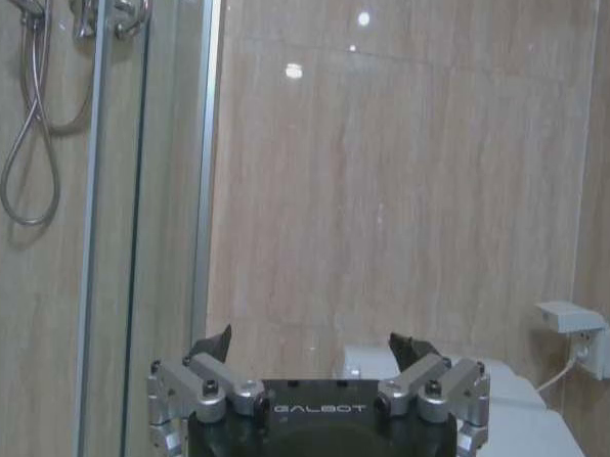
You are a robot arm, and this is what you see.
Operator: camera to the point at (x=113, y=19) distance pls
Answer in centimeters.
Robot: 48.4
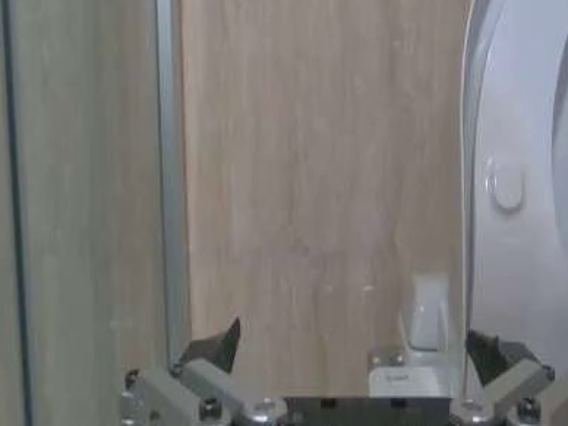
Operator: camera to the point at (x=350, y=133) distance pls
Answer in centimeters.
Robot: 79.9
